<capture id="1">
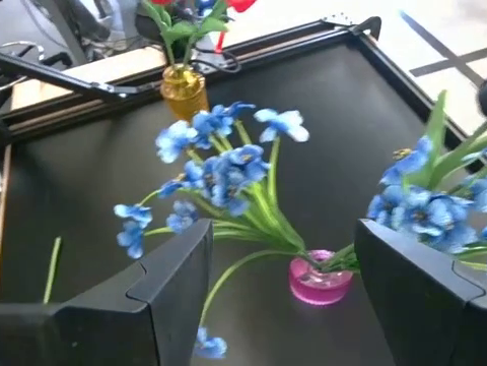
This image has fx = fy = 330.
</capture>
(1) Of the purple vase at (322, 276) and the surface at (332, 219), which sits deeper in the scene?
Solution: The surface at (332, 219).
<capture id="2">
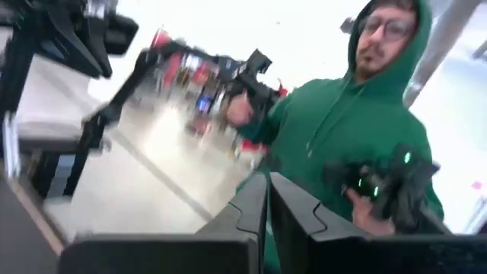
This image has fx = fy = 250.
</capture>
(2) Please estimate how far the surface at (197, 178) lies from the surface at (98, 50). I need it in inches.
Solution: 118.5 inches.
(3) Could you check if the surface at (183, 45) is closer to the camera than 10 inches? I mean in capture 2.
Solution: No.
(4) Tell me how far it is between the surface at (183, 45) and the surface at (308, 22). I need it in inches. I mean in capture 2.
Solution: 137.5 inches.
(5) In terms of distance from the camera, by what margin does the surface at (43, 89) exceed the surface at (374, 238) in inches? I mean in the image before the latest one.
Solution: 24.8 inches.
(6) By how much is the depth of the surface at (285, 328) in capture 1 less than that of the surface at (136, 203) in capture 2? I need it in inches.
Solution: 71.1 inches.
